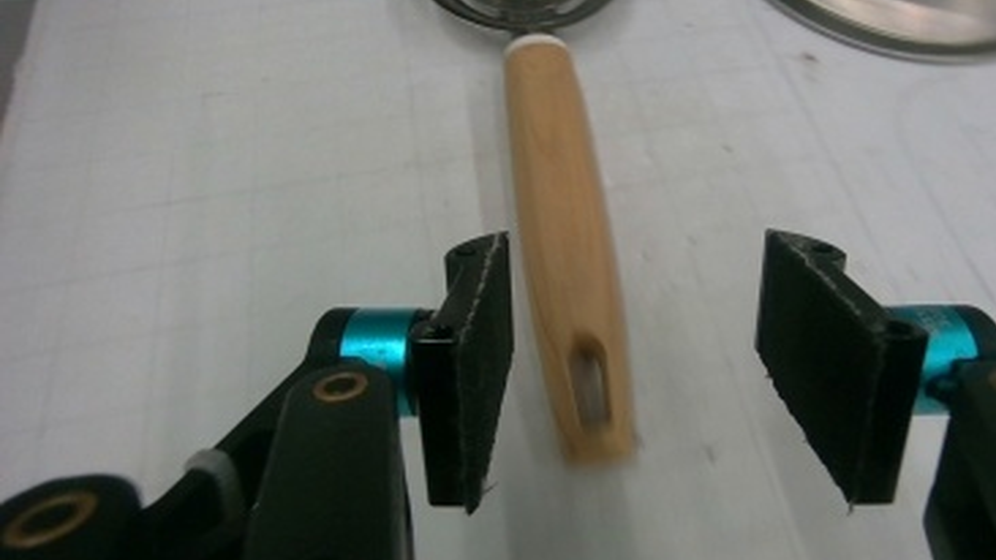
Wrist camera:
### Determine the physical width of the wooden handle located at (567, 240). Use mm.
23 mm

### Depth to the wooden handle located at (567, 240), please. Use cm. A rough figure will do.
15 cm

